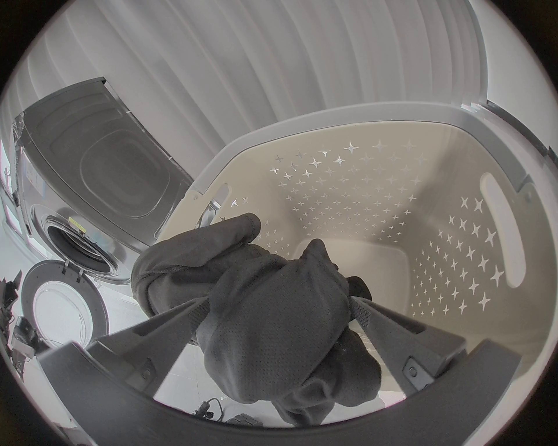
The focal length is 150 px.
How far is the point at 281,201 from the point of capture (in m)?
0.343

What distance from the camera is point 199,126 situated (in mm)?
488

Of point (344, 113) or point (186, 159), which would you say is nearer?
point (344, 113)

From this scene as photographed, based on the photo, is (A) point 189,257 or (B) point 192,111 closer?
(A) point 189,257

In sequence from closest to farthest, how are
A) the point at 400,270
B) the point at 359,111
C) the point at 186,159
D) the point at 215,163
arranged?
the point at 359,111, the point at 215,163, the point at 400,270, the point at 186,159

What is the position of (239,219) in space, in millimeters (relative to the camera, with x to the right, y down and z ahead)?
(-49, -5, 184)

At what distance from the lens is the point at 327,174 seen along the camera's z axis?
9.57 inches

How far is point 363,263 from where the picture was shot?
36.1cm

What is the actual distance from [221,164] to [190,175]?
0.439 metres

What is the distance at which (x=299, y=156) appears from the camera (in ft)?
0.764

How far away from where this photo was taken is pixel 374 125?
0.485 ft

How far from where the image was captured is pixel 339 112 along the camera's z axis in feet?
0.515

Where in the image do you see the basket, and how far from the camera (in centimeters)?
(372, 191), 23.4 centimeters

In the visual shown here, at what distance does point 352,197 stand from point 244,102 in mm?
530

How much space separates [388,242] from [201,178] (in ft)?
1.429

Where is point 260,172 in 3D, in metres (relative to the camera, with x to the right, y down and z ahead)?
(-0.036, -0.097, 0.278)

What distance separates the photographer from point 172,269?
108 mm

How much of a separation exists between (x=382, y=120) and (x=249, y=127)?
1.815ft
